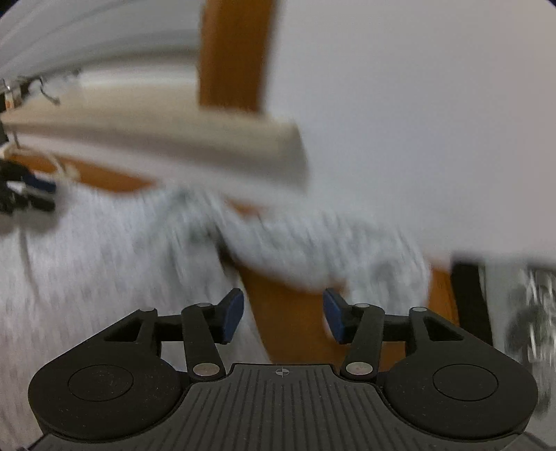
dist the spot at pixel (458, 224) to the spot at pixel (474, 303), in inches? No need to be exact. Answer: 4
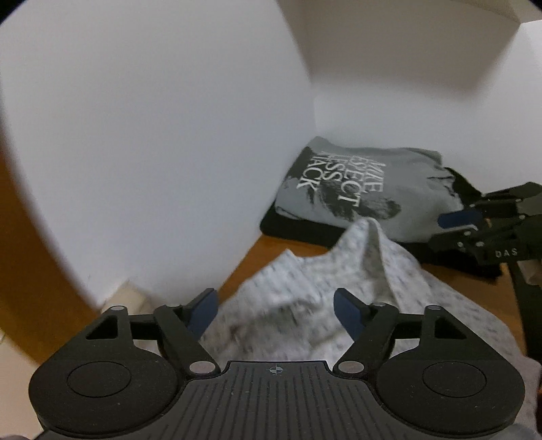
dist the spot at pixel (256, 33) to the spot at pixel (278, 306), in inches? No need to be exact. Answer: 15
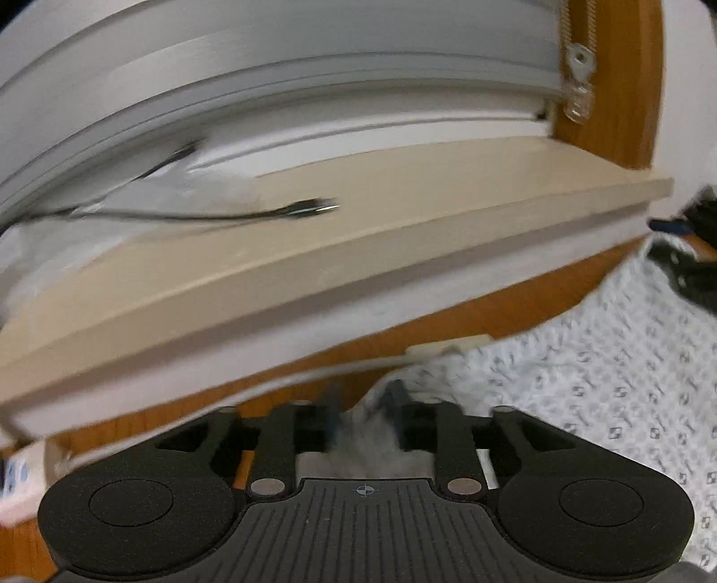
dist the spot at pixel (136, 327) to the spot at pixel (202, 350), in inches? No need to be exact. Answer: 3
